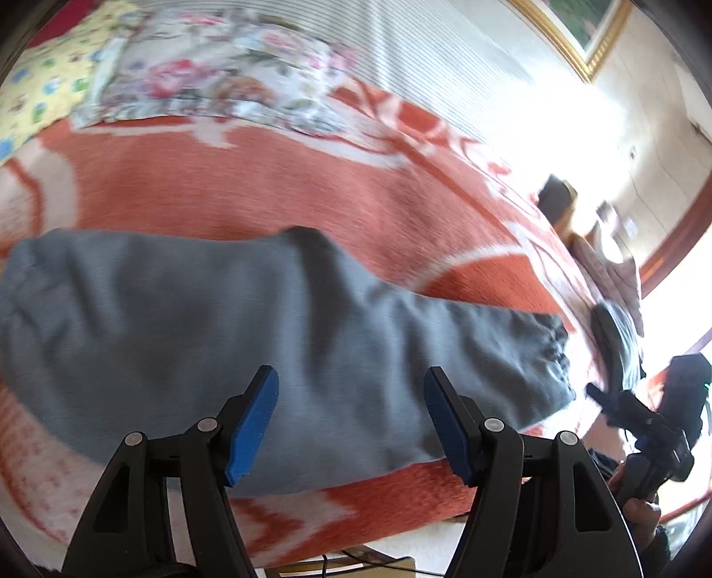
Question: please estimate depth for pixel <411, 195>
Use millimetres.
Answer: roughly 371 millimetres

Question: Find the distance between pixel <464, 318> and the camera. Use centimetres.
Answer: roughly 25.7 centimetres

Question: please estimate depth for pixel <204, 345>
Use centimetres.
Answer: roughly 14.4 centimetres

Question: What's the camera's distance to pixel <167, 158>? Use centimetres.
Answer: roughly 22.2 centimetres

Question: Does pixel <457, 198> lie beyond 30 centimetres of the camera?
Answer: yes

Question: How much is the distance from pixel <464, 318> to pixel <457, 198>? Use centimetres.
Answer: roughly 26.0 centimetres

